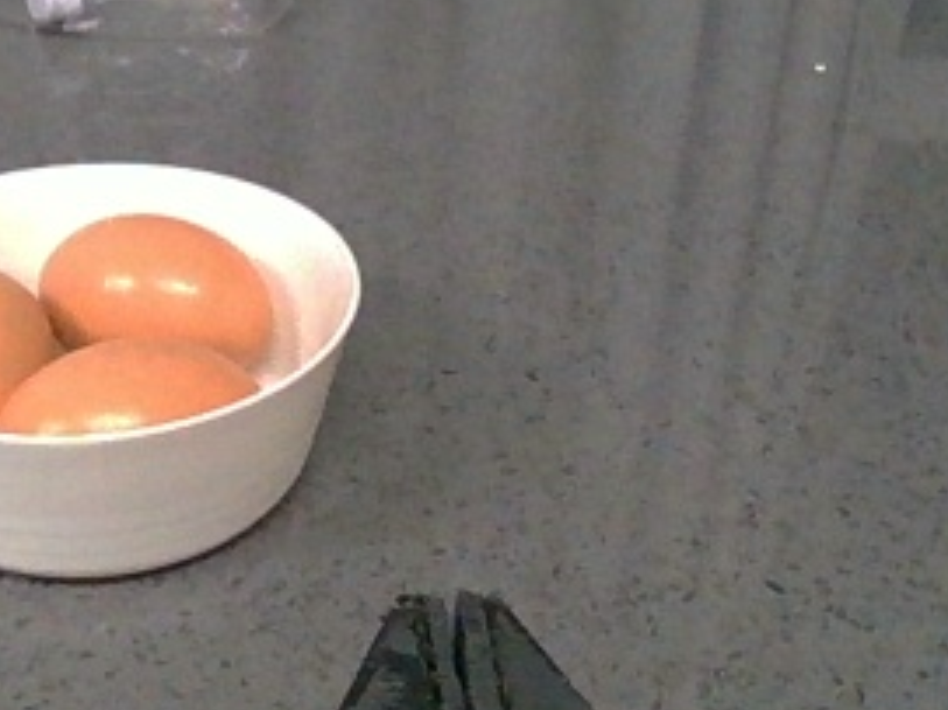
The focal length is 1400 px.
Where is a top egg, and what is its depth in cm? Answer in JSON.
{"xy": [134, 274], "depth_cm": 32.9}
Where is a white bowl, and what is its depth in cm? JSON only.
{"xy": [127, 501], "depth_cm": 27.0}
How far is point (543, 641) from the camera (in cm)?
28.1
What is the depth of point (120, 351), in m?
0.29
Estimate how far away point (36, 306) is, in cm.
32.3
